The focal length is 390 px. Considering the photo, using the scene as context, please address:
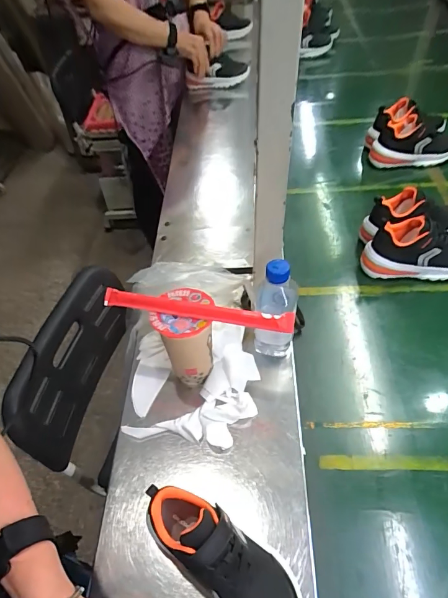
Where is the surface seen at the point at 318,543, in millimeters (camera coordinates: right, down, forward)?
(119, 308, 442)

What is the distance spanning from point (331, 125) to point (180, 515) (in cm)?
108.9

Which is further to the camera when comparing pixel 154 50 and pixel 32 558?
pixel 154 50

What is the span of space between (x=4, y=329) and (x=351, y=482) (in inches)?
65.42

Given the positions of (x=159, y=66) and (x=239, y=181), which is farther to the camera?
(x=159, y=66)

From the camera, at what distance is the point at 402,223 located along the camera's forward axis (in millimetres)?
770

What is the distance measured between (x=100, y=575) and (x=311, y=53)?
62.77 inches

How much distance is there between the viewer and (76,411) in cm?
67.9

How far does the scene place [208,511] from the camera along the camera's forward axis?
376 millimetres

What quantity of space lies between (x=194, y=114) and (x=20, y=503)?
136.1cm

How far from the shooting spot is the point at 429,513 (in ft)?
1.529

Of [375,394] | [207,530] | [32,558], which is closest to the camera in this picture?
[32,558]

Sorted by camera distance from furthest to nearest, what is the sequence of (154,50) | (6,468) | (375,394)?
(154,50)
(375,394)
(6,468)

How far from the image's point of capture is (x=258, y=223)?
570 millimetres

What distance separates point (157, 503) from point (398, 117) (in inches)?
41.07

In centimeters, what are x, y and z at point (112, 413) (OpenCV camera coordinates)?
(-40.0, 41.6, 132.1)

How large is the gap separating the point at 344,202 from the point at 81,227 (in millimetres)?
1432

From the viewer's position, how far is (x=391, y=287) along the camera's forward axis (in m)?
0.766

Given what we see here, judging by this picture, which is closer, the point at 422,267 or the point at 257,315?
the point at 257,315

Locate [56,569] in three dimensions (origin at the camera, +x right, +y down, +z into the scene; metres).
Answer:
(-0.141, 0.225, 0.279)

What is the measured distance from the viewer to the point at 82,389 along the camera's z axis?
0.704 metres

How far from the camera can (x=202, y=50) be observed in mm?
1268

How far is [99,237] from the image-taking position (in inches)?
78.55
